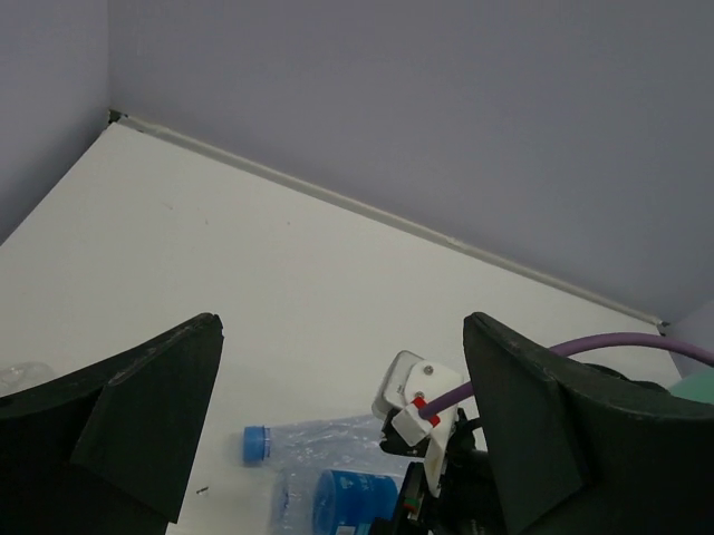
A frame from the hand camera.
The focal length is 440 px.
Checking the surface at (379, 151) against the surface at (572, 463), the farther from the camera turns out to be the surface at (379, 151).
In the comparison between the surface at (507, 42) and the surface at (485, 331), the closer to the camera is the surface at (485, 331).
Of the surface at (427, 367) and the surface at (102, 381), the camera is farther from the surface at (427, 367).
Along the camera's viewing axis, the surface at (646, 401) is 71 mm out.
